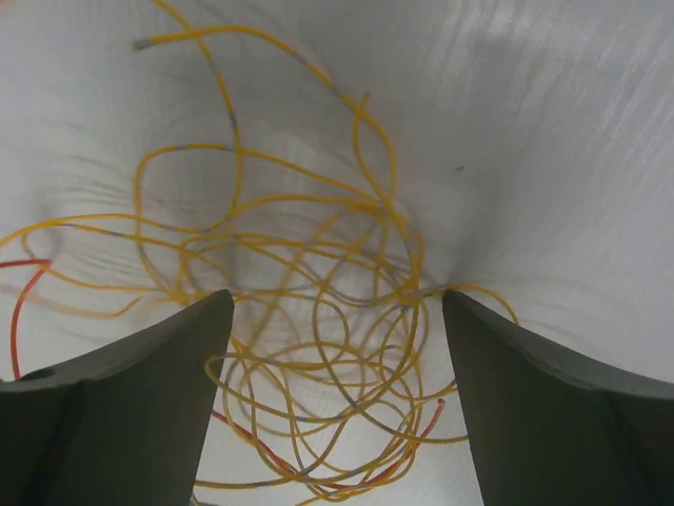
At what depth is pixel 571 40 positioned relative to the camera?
0.114m

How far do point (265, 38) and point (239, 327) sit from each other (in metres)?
0.112

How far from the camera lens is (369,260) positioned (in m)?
0.154

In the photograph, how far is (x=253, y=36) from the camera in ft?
0.379

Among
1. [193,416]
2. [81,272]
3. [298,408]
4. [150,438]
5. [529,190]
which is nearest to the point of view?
[150,438]

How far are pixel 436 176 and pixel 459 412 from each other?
0.125 meters

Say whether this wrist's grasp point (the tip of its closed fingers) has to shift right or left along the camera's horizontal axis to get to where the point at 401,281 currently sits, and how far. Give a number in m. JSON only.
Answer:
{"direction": "right", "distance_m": 0.025}

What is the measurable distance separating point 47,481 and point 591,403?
0.085 metres

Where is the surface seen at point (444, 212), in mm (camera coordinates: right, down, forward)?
(37, -14, 143)

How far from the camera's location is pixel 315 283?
16.0 centimetres

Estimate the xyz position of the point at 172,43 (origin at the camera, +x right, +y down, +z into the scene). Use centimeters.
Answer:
(-4.8, -6.0, 11.7)

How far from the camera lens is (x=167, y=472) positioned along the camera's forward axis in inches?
3.85

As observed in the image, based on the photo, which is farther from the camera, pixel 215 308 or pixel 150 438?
pixel 215 308

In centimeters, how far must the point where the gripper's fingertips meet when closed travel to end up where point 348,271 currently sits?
1.3

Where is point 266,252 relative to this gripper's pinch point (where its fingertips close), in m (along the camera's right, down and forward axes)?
(-0.026, -0.018, 0.004)

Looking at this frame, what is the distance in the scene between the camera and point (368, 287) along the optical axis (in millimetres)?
160

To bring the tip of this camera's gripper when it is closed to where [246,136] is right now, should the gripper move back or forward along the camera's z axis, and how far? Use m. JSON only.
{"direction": "back", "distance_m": 0.019}

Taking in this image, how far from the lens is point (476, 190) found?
138 millimetres

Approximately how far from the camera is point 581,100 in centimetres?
12.2

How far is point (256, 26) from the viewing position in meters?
0.114

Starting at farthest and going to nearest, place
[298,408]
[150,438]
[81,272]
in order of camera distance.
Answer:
1. [298,408]
2. [81,272]
3. [150,438]

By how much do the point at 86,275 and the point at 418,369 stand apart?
0.474ft

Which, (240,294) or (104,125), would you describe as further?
(240,294)

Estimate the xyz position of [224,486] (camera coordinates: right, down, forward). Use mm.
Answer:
(-70, 142, 245)

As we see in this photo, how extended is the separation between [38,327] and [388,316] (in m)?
0.156

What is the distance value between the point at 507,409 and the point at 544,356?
0.059ft

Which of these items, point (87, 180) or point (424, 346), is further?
point (424, 346)
